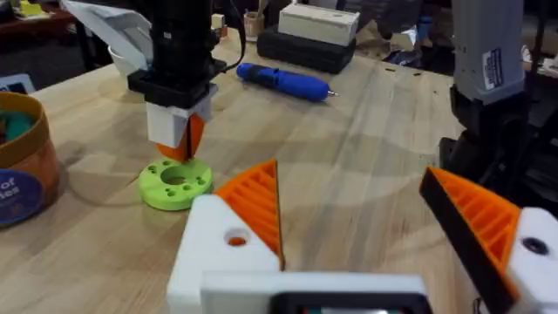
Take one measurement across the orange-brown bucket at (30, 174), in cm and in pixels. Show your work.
True size ≈ 13.6 cm
Opposite edges: (29, 97), (29, 216)
Size in the image = 216 - 97 = 119 px
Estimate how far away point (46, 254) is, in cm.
31.4
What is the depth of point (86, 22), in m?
0.31
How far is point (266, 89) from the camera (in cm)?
68.1
